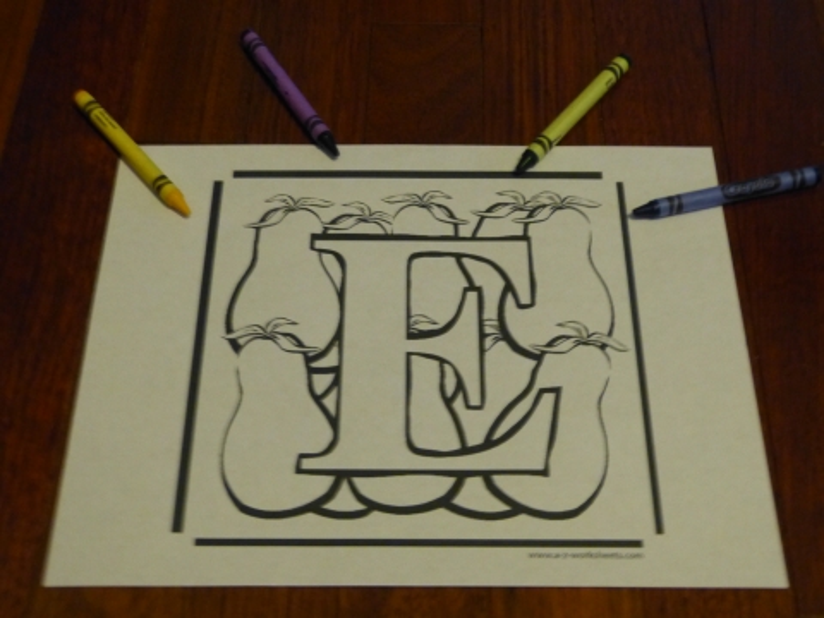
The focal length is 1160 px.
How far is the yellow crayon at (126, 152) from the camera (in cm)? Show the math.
Edge pixels: (75, 92), (189, 215)
Real size: about 7.9 cm
Size in the image = sqrt((189 - 75)^2 + (215 - 92)^2) = 168 px
Depth = focal length * real size / size in the image = 1160 * 7.9 / 168 = 54.5 cm
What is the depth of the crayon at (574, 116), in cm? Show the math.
Edge pixels: (628, 57), (515, 172)
Real size: about 7.7 cm
Size in the image = sqrt((628 - 515)^2 + (172 - 57)^2) = 161 px
Depth = focal length * real size / size in the image = 1160 * 7.7 / 161 = 55.5 cm
